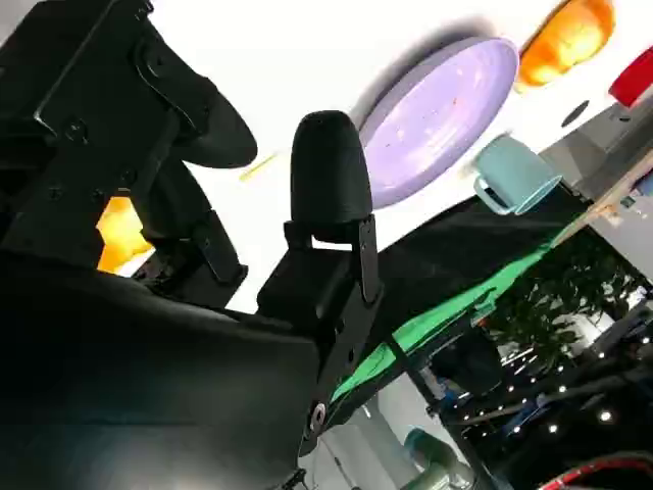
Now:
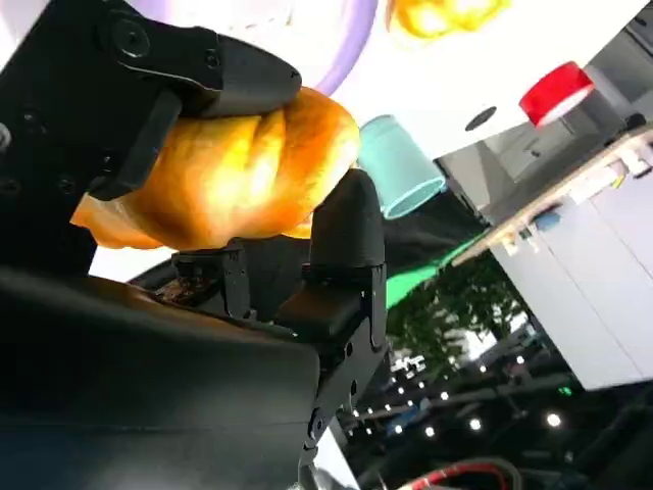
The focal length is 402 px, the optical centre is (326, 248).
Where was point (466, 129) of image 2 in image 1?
[563, 125]
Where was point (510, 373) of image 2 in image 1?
[637, 355]
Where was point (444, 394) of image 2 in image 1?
[561, 387]
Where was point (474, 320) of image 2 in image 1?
[583, 302]
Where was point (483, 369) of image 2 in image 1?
[601, 354]
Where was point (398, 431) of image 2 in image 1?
[516, 431]
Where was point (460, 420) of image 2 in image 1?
[586, 413]
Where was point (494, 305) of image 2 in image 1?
[604, 283]
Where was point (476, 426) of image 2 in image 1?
[606, 418]
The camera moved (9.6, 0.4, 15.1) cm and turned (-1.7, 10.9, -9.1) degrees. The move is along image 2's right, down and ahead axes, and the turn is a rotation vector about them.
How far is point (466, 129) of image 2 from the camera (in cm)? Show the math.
Same point in image 1: (563, 125)
Lens distortion: small
Without the rotation = (563, 125) rotated by (1.7, -10.9, 9.1) degrees = (486, 154)
Parallax in y = 154 - 129 = 25 px
Pixels from centre = 154 - 248 = -94 px
Depth = (focal length * move down - pixels from centre * move ahead) / parallax = (402 * 0.4 - (-94) * 15.1) / 25 = (160.8 - (-1419.4)) / 25 = 1580.2 / 25 = 63.2 cm
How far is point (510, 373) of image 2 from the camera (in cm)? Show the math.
Same point in image 1: (637, 355)
Lens distortion: small
Without the rotation = (637, 355) rotated by (1.7, -10.9, 9.1) degrees = (511, 368)
Parallax in y = 368 - 373 = -5 px, too small to triangulate
Depth: about 441.8 cm
